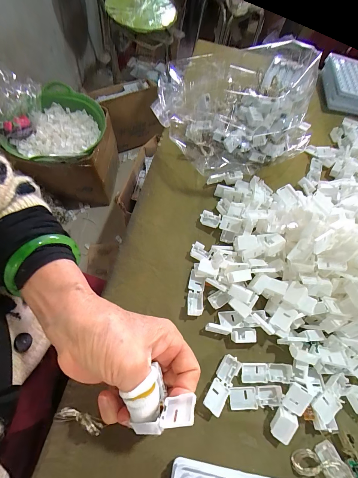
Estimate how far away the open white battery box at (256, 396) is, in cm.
24.2
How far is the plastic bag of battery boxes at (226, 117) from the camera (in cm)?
37.0
